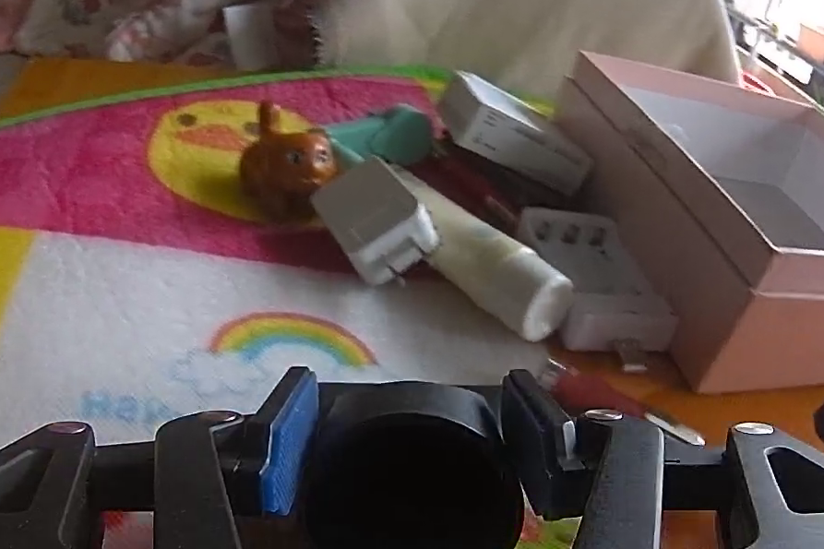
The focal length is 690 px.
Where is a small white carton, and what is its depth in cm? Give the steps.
Position in the image: (510, 136)
Endpoints: (441, 97), (589, 172)
Apparent size = sqrt((589 - 441)**2 + (172 - 97)**2) = 166 px
Actual size ~ 8.6 cm
Depth = focal length * actual size / apparent size = 690 * 8.6 / 166 = 35.7 cm
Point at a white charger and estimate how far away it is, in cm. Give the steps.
Position in the image: (381, 223)
Endpoints: (339, 246), (415, 194)
Apparent size = sqrt((415 - 339)**2 + (246 - 194)**2) = 92 px
Actual size ~ 3.4 cm
Depth = focal length * actual size / apparent size = 690 * 3.4 / 92 = 25.5 cm
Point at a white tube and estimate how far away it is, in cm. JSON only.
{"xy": [496, 269], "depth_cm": 25.3}
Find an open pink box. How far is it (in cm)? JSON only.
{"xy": [801, 256], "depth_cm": 22.0}
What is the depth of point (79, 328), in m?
0.203
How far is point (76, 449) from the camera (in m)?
0.082
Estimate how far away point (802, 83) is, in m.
2.458
